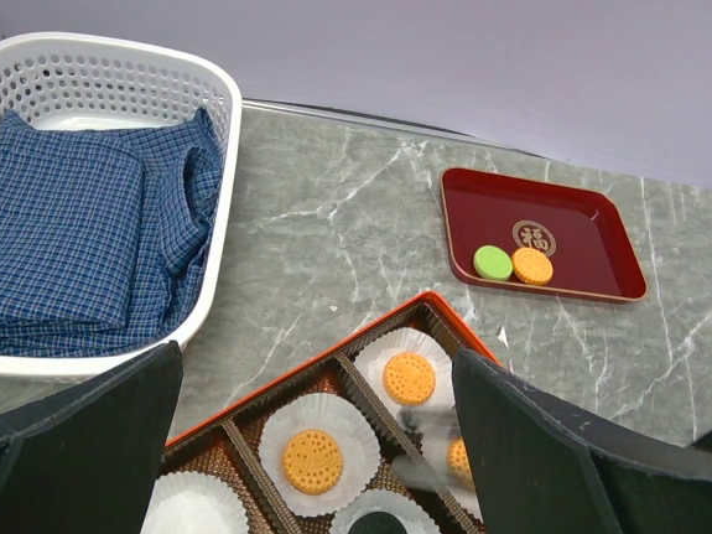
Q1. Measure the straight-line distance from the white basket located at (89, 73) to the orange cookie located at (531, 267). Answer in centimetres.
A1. 51 centimetres

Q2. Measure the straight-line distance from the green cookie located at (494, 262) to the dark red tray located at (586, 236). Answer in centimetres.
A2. 16 centimetres

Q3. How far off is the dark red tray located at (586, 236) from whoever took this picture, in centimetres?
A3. 60 centimetres

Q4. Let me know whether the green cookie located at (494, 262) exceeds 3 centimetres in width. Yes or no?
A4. yes

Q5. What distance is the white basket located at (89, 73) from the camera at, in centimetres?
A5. 50 centimetres

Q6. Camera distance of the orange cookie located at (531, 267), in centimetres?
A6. 53 centimetres

